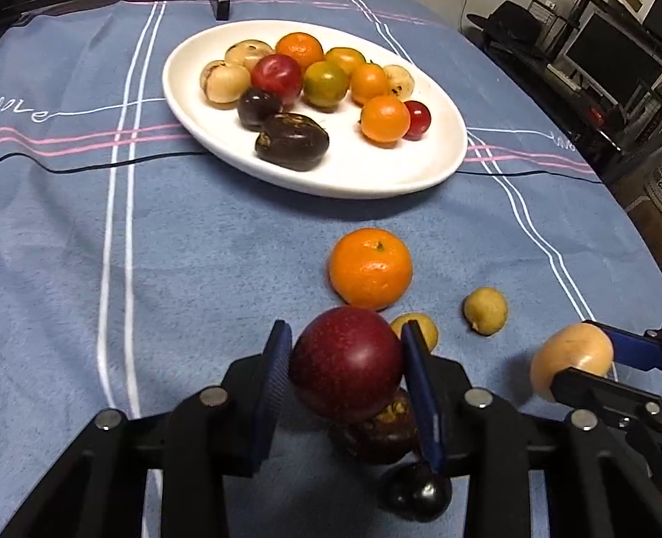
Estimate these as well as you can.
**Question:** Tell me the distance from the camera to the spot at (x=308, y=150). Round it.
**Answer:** Approx. 22 cm

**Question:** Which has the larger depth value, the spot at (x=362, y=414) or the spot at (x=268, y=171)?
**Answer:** The spot at (x=268, y=171)

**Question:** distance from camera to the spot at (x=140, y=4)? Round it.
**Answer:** Approx. 34 cm

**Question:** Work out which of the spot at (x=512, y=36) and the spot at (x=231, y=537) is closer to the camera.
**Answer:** The spot at (x=231, y=537)

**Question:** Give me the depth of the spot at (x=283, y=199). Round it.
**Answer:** Approx. 23 cm

